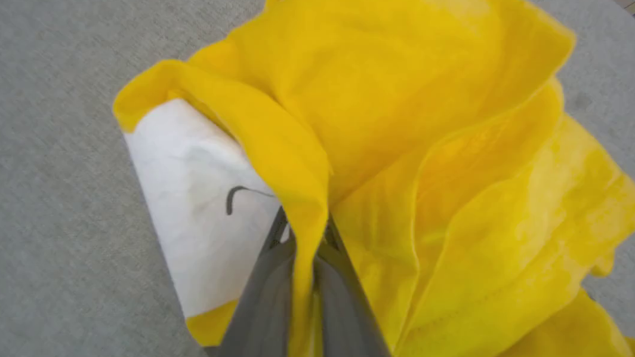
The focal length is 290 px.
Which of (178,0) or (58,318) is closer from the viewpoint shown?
(58,318)

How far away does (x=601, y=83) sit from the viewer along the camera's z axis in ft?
0.460

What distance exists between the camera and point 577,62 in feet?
0.461

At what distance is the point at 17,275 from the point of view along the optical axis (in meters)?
0.092

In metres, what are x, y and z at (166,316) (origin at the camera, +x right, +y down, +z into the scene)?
(-0.052, 0.048, 0.097)

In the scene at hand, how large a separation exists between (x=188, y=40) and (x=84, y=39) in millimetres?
41

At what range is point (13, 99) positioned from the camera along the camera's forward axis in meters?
0.099

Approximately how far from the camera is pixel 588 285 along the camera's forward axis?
0.122 meters

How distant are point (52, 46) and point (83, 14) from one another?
0.70 inches

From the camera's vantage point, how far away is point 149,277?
9.8 cm

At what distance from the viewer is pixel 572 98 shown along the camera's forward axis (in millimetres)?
135

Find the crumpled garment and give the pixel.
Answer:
(447, 142)

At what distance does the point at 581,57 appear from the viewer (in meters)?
0.142

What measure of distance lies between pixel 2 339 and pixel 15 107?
8.5 centimetres

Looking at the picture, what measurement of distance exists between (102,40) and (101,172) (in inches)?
2.05

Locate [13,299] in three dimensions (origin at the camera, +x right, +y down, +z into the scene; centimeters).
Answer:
(-10.7, 4.3, 9.1)
